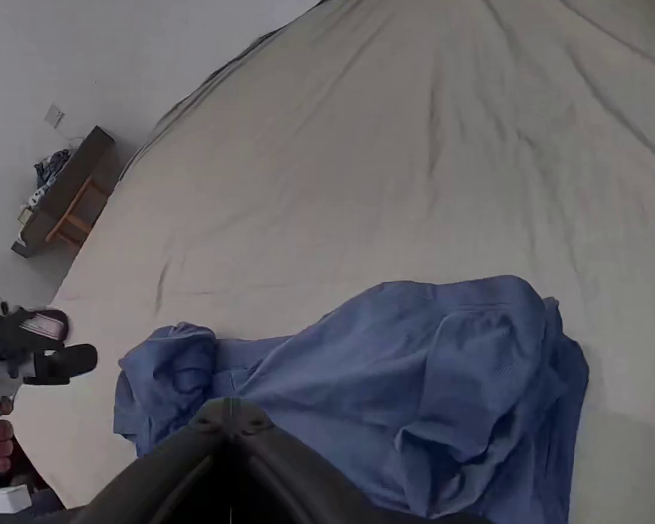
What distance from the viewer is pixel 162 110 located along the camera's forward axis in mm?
1419

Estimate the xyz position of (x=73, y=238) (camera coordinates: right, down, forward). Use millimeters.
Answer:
(-1304, -129, 1413)

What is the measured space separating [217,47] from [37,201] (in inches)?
45.73

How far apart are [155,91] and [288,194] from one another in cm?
134.7

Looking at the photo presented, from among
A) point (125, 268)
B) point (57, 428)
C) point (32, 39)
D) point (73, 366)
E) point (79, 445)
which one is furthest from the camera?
point (32, 39)

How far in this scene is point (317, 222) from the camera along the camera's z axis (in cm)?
39.0

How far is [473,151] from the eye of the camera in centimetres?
32.0

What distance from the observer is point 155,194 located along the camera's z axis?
810 mm

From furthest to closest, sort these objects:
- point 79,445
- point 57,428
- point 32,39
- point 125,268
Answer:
point 32,39, point 125,268, point 57,428, point 79,445

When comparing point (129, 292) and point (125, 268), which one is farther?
point (125, 268)

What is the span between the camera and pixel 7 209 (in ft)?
5.178

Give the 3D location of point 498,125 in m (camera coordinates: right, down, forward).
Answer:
(0.186, -0.135, 0.316)

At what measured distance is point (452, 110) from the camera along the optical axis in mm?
365

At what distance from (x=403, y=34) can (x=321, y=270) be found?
0.481 meters

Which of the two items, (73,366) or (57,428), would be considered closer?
(73,366)

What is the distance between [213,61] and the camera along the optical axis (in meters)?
1.217

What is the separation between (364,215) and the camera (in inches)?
13.99

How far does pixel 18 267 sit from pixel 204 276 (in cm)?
222.0

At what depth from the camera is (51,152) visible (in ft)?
5.303

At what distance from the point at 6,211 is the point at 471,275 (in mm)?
2646

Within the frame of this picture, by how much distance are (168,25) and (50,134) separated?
115.6cm

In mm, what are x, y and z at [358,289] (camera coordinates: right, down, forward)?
(29, 25, 309)

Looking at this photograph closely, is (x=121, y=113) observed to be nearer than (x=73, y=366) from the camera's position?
No
